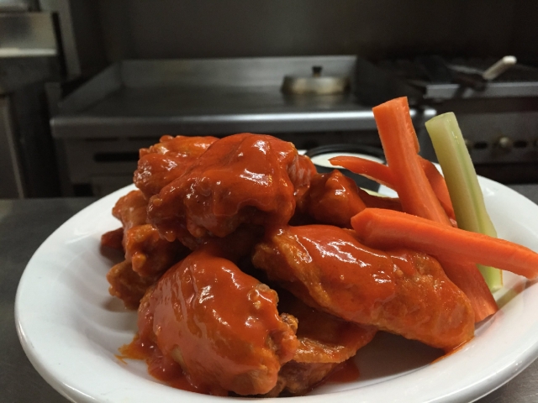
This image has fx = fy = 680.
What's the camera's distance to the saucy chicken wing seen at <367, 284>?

25.4 cm

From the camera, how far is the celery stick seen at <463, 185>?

30.7 cm

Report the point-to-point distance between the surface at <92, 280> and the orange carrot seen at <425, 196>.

15.9 cm

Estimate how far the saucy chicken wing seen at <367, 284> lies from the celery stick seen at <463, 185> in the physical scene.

8.3 cm

